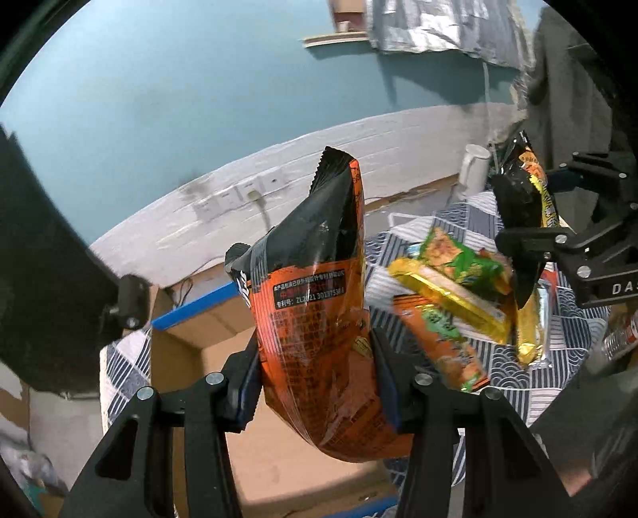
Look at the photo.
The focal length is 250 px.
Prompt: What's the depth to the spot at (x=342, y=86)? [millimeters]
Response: 611 mm.

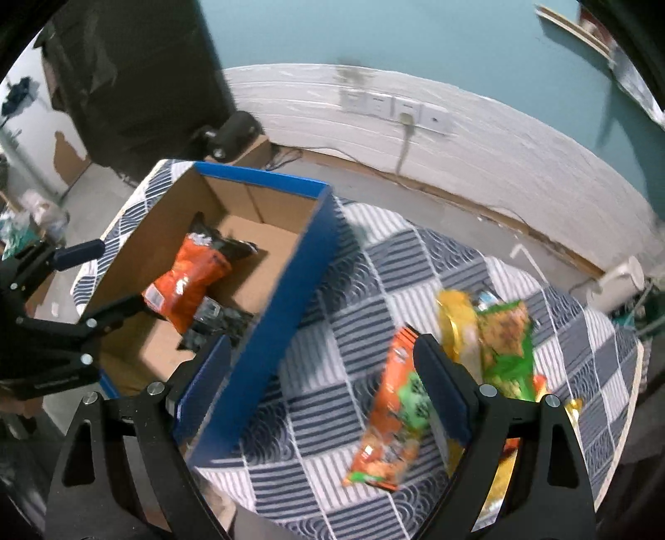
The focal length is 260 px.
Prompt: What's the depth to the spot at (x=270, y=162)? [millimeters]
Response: 1013 mm.

